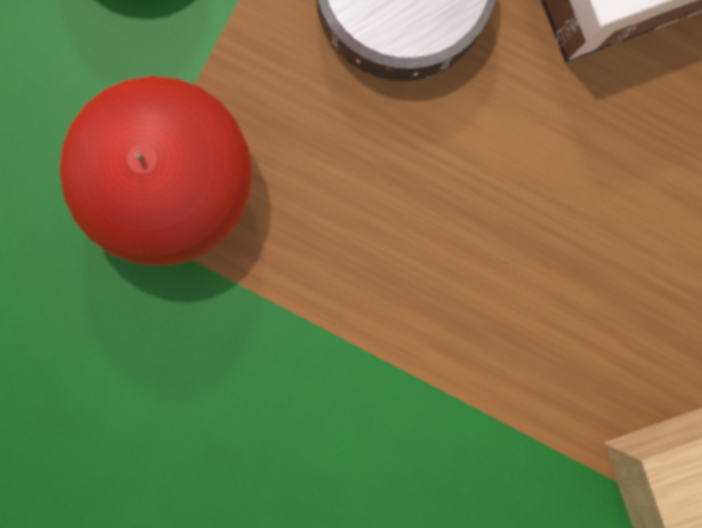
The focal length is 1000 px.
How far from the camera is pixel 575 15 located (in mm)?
457

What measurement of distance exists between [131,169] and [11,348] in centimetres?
13.0

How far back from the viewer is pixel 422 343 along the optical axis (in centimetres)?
48.7

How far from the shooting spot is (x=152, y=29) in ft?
1.611

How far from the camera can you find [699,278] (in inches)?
19.39

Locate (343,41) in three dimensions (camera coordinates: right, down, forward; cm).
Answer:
(-0.3, -10.2, 46.2)

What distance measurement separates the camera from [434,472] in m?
0.485

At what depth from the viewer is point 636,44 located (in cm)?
49.7

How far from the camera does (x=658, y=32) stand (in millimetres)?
498

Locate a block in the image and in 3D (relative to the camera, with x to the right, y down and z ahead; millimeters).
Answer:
[698,480], at (149, 93, 429)

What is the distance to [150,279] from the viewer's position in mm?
485

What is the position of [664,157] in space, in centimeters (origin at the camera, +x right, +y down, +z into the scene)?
(15.6, -5.3, 49.5)
